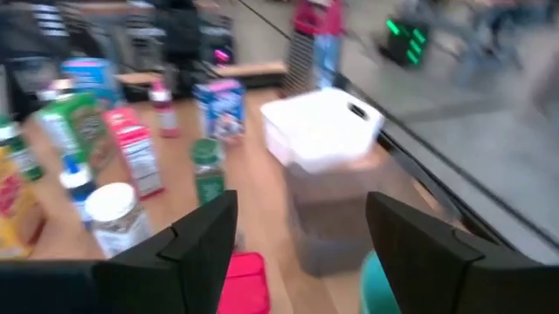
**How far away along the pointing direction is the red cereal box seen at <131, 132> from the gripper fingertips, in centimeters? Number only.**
26.7

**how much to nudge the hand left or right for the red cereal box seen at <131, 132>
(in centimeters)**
left by 20.7

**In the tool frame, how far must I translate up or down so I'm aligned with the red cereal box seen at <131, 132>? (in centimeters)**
down by 4.8

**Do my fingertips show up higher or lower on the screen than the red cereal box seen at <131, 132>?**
lower

